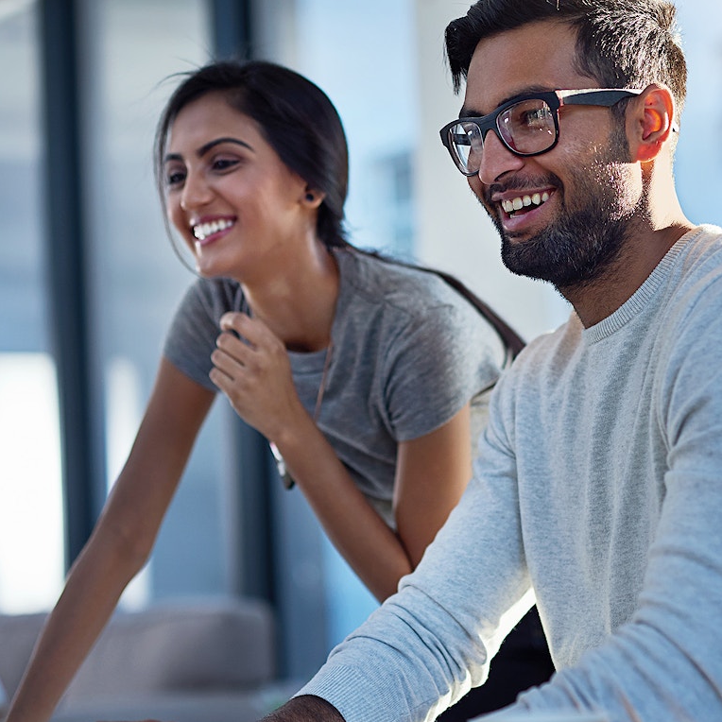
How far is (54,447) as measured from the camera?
4.69 m

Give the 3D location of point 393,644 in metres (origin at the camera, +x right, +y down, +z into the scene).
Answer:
(0.04, 0.31, 1.20)

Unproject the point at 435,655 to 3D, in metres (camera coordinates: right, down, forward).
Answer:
(0.08, 0.32, 1.22)

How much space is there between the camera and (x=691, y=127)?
8.03ft

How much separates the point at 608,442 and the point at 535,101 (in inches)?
14.6

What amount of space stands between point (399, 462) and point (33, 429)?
10.7 ft

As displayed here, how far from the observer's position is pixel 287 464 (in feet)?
5.34

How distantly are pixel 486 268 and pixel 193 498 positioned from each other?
5.93ft

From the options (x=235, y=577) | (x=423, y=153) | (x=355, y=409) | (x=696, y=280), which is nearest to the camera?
(x=696, y=280)

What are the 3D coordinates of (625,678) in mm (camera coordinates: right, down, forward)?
(205, 246, 860)

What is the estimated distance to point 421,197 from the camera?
3.33 metres

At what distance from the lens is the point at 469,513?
1315 mm

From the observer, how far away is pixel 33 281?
15.4 ft

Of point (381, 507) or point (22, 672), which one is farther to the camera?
point (22, 672)

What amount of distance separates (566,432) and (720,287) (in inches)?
11.3

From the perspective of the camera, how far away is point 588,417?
3.95ft

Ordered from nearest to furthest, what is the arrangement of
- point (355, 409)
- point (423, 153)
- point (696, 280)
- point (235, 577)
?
point (696, 280) → point (355, 409) → point (423, 153) → point (235, 577)

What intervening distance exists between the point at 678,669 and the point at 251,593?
3.53 metres

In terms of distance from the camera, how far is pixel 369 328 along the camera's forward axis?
172cm

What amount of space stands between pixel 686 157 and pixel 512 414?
1.35 meters

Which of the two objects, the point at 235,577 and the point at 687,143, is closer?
the point at 687,143

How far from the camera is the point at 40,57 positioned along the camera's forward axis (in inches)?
189

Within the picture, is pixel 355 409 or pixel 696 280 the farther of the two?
pixel 355 409
